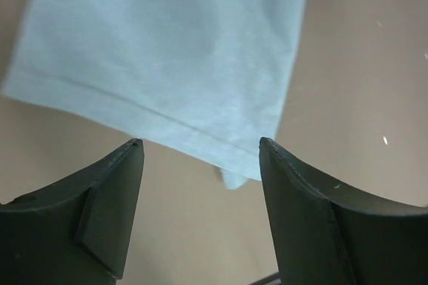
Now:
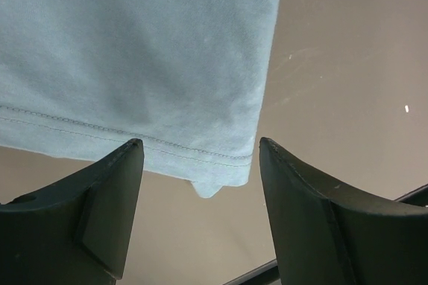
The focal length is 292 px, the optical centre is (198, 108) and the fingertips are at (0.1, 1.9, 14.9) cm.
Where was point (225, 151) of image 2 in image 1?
[253, 148]
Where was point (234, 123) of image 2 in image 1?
[261, 125]
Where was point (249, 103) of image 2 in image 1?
[272, 113]
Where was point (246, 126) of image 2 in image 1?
[269, 129]
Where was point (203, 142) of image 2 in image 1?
[239, 139]
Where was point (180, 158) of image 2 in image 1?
[219, 149]
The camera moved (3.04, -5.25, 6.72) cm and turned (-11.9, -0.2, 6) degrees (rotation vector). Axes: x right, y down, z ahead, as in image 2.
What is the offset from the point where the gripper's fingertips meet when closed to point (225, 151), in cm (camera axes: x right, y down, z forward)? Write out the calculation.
In image 1: (253, 148)
Lens distortion: small
Without the rotation = (253, 148) rotated by (11.9, 0.2, -6) degrees = (254, 81)
Parallax in y = 81 - 151 = -70 px
Pixels from centre = 81 - 108 = -27 px
Depth = (focal length * move down - pixels from centre * move ahead) / parallax = (292 * (-5.25) - (-27) * 6.72) / (-70) = (-1533 - (-181.44)) / (-70) = -1351.56 / (-70) = 19.3 cm
Right of the camera = (x - centre x) * depth / focal length = (225 - 198) * 19.3 / 292 = 1.8 cm
Down from the camera = (y - centre y) * depth / focal length = (151 - 108) * 19.3 / 292 = 2.8 cm
Offset = (right, down, depth) - fingertips = (1.8, 2.8, 19.3) - (0.1, 1.9, 14.9) = (1.7, 0.9, 4.4) cm
Between the fingers? no
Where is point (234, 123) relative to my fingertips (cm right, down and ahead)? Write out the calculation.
In image 1: (261, 125)
Lens distortion: small
Without the rotation = (261, 125) rotated by (11.9, 0.2, -6) degrees = (261, 57)
Parallax in y = 57 - 123 = -66 px
Pixels from centre = 57 - 108 = -51 px
Depth = (focal length * move down - pixels from centre * move ahead) / parallax = (292 * (-5.25) - (-51) * 6.72) / (-66) = (-1533 - (-342.72)) / (-66) = -1190.28 / (-66) = 18.0 cm
Right of the camera = (x - centre x) * depth / focal length = (234 - 198) * 18.0 / 292 = 2.2 cm
Down from the camera = (y - centre y) * depth / focal length = (123 - 108) * 18.0 / 292 = 0.9 cm
Offset = (right, down, depth) - fingertips = (2.2, 0.9, 18.0) - (0.1, 1.9, 14.9) = (2.1, -1.0, 3.1) cm
Between the fingers? no
